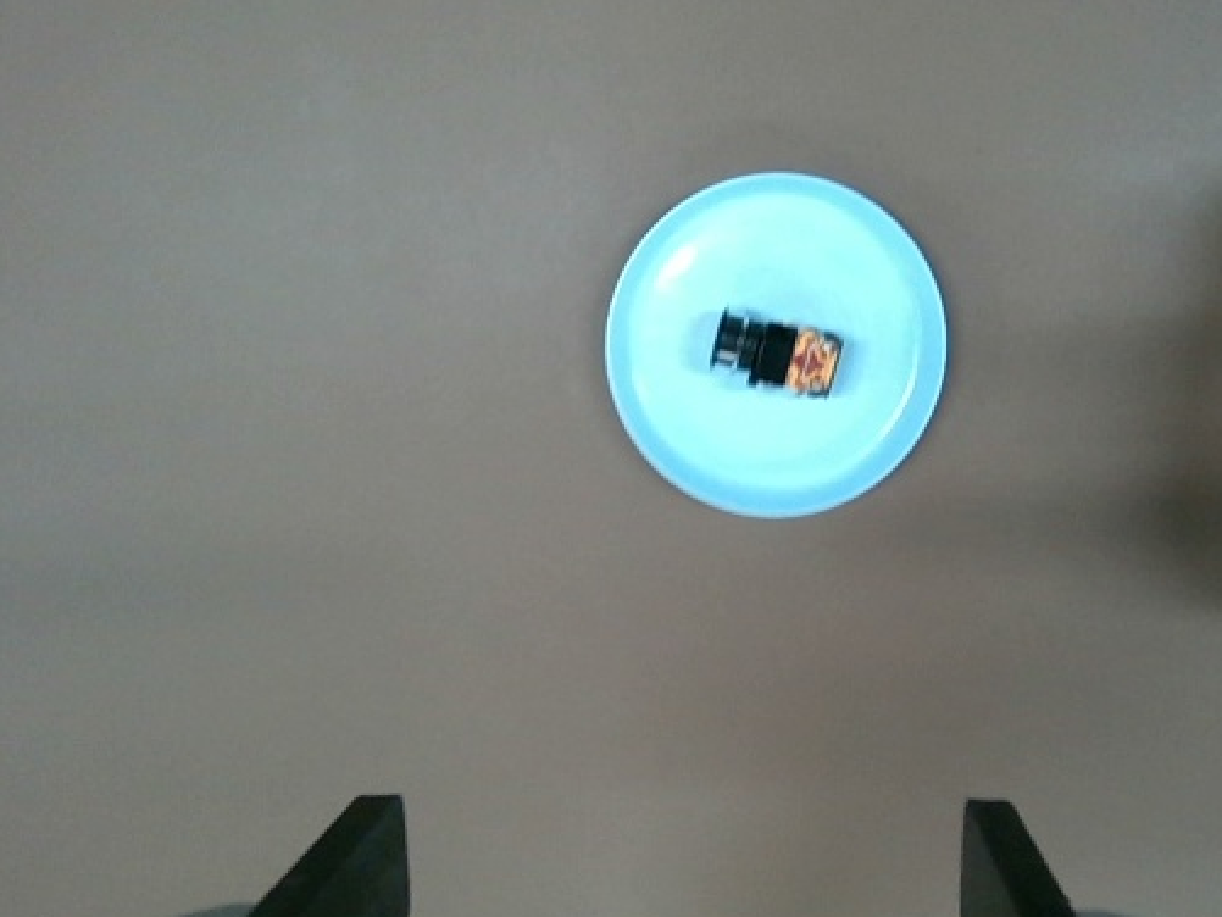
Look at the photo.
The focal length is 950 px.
Width-wise, the light blue plate located at [789, 249] comes in at 0.19 m.
